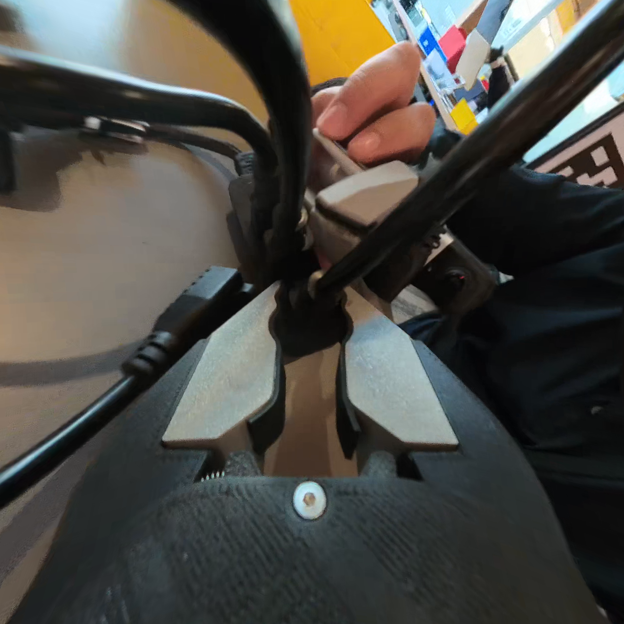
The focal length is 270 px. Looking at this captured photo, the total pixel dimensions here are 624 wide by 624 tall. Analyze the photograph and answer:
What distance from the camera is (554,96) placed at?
0.050 metres

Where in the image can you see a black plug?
(309, 323)

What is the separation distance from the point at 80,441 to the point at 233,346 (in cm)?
5.3

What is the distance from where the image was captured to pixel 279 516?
0.048 m

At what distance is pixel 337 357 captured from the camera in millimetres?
203

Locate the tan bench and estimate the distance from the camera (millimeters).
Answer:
(93, 250), 126 millimeters

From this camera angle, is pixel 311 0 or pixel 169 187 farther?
pixel 311 0

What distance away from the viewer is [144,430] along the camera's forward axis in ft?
0.216

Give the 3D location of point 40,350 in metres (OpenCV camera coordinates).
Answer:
(-0.101, 0.014, 0.102)

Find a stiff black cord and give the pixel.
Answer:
[479, 155]

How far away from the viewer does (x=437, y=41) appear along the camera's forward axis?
257.7 centimetres

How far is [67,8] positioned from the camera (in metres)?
0.166

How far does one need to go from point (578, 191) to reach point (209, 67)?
0.420 meters

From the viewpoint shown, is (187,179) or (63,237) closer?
(63,237)

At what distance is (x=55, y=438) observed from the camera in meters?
0.080

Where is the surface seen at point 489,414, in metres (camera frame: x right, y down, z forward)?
(0.045, 0.026, 0.070)

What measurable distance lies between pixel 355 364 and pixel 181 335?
6.6cm

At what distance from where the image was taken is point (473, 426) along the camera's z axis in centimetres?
6.7

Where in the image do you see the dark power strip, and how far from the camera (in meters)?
(242, 211), 0.164 meters

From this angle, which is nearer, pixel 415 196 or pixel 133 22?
pixel 415 196

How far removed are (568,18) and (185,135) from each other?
6.332 meters
